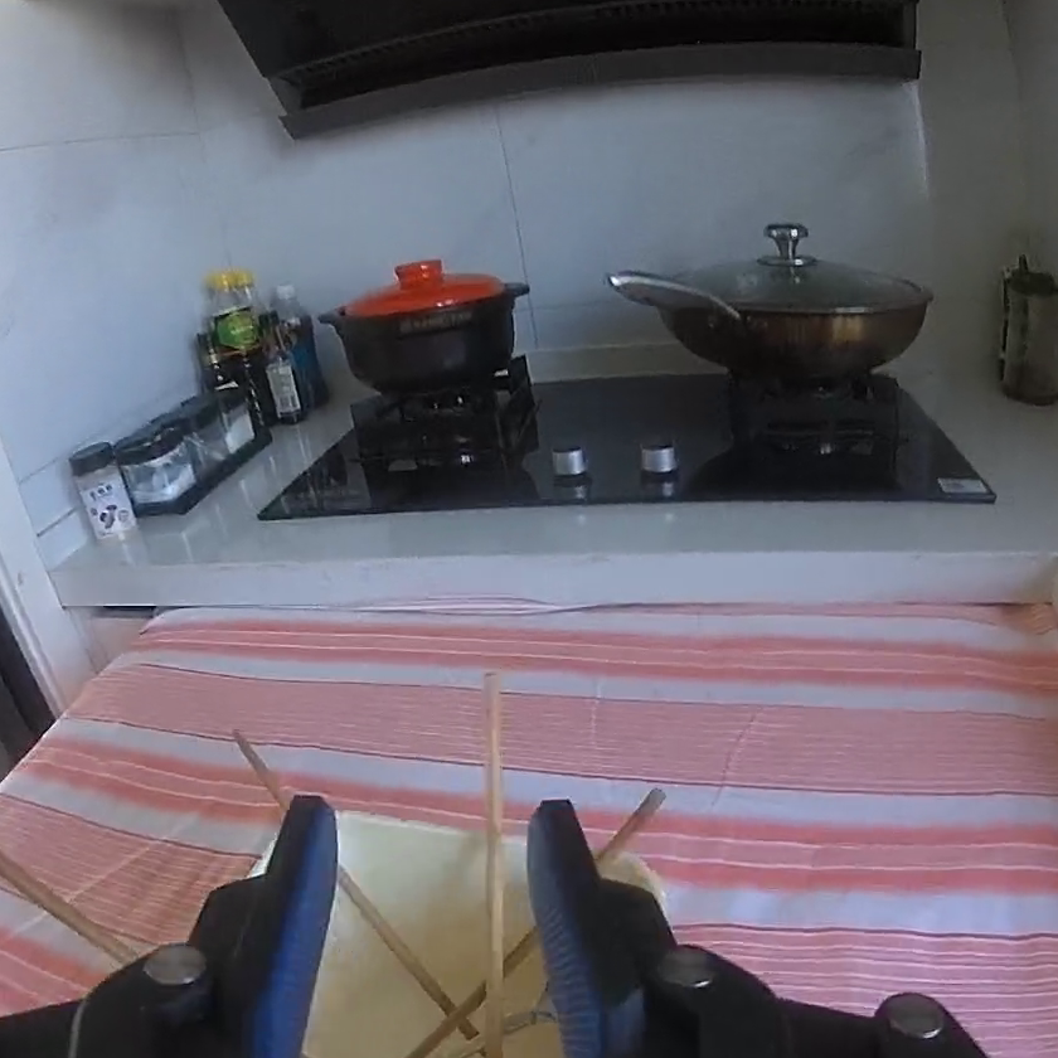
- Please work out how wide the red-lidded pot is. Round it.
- 8 inches
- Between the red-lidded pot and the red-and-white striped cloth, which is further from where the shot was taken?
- the red-lidded pot
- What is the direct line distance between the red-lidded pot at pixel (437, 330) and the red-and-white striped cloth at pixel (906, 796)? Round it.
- 26 inches
